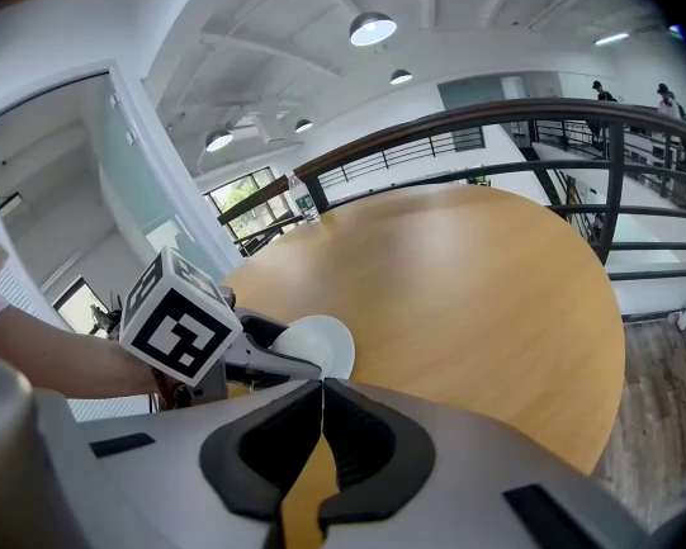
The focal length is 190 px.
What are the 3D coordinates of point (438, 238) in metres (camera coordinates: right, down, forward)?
(0.181, -0.068, 0.346)

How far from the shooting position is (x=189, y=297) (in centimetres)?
10.2

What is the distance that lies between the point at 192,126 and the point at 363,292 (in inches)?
189.13

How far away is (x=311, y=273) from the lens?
0.427 meters

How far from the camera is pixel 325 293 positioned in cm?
34.4

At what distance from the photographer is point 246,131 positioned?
309.7cm

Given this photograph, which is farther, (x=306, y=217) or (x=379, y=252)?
(x=306, y=217)

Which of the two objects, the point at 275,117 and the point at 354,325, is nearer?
the point at 354,325

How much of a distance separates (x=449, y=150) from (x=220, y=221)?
5.871 m

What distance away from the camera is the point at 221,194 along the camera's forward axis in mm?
4009

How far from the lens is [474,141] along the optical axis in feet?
13.508

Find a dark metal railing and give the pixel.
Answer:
(455,135)

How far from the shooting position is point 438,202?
0.479 metres

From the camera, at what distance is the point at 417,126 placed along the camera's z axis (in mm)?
546

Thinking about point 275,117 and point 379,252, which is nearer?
point 379,252

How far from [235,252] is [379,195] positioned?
3.312 feet

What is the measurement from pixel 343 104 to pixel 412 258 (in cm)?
642.0

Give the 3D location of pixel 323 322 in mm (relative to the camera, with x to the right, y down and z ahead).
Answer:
(-28, 72, 276)
